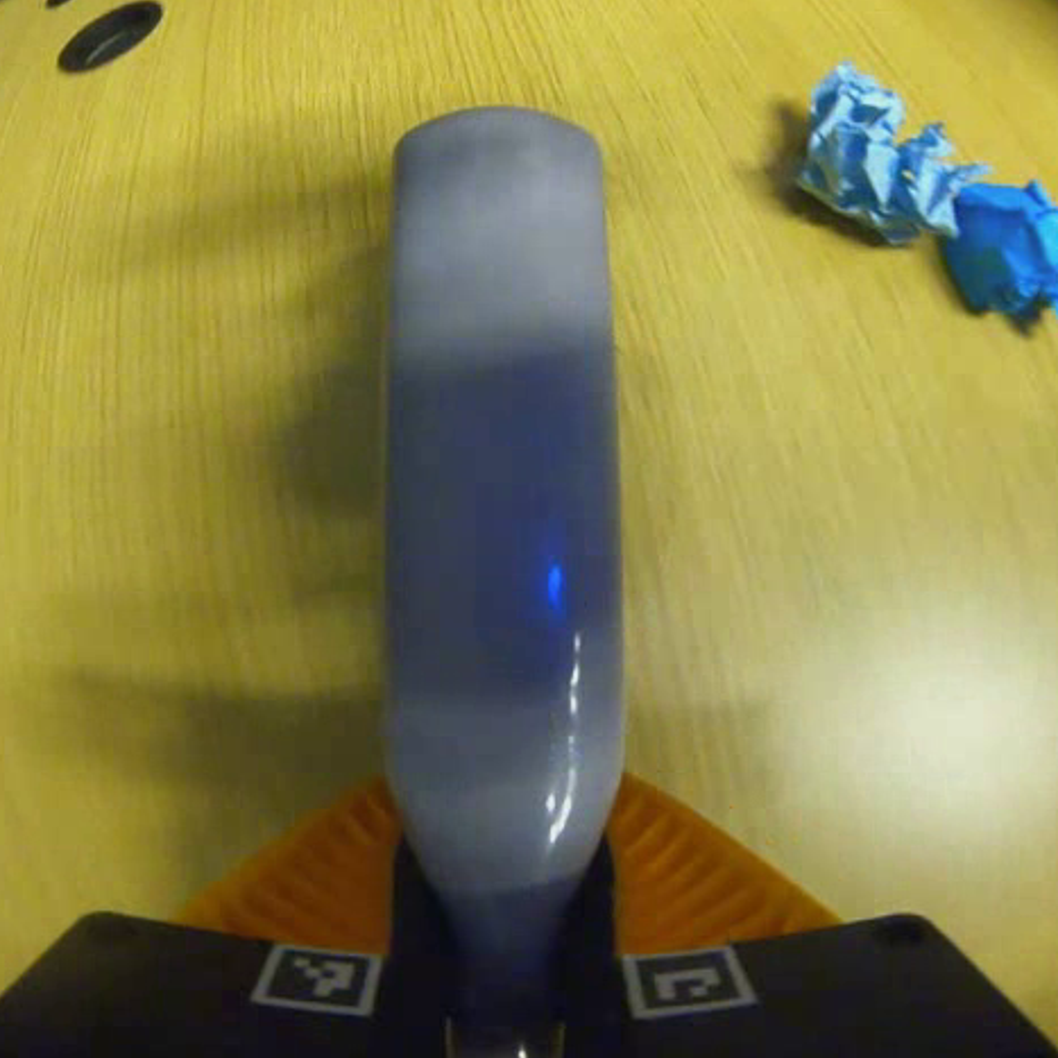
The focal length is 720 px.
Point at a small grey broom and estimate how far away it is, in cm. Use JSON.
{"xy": [501, 474], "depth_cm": 11.2}
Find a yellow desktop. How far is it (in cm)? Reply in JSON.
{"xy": [150, 519], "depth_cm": 17.5}
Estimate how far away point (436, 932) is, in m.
0.088
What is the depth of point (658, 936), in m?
0.078
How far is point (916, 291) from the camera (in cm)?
17.7
